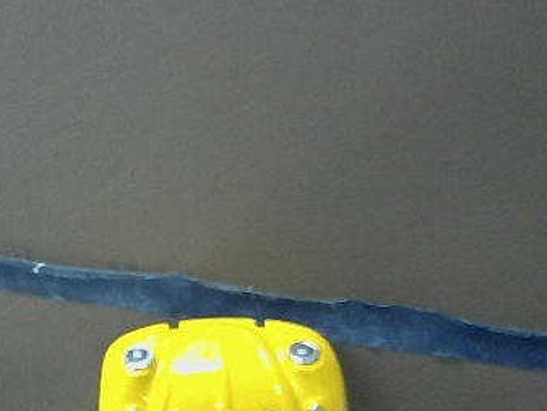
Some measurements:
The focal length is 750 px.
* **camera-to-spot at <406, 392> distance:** 0.168m
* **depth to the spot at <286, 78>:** 0.161m
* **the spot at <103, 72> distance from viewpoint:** 0.156m
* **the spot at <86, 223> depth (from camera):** 0.157m
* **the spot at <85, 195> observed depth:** 0.157m
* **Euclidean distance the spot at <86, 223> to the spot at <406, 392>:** 0.077m
